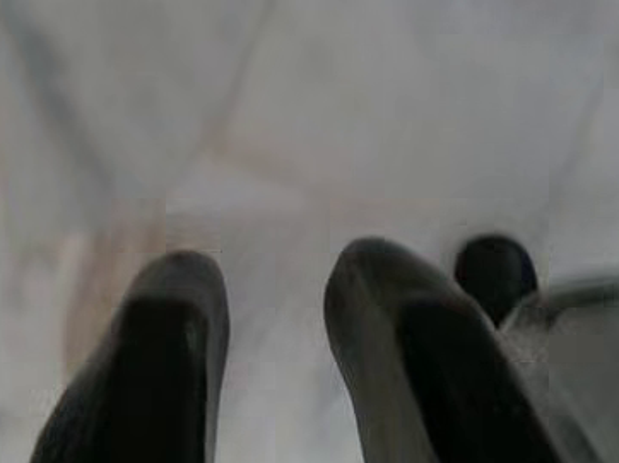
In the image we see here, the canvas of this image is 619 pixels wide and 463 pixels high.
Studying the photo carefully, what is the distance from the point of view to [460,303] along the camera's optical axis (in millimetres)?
80

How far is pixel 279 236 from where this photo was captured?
695 mm

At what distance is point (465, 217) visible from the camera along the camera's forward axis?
0.678 metres

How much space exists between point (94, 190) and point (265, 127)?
19.7 centimetres

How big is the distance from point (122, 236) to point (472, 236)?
35.2 centimetres

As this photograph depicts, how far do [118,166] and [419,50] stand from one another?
0.326 metres

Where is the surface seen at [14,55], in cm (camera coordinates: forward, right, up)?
(74.8, -33.3, 19.9)

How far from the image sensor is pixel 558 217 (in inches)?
26.44

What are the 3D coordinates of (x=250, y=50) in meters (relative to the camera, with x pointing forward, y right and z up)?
(0.700, -0.061, 0.184)

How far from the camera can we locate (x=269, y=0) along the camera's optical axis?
0.699 metres

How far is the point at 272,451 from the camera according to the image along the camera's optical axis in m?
0.698

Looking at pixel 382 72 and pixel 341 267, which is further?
pixel 382 72

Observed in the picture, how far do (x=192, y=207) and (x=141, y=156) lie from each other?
7.9 cm

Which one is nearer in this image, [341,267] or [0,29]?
[341,267]

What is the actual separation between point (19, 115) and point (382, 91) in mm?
398

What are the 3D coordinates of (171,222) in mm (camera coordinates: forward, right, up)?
(709, -143, 9)

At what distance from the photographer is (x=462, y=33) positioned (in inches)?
26.63

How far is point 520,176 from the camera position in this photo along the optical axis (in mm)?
674

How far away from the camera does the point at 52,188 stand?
733 millimetres

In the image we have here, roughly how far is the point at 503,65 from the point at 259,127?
23.8cm

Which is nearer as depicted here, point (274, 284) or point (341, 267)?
point (341, 267)
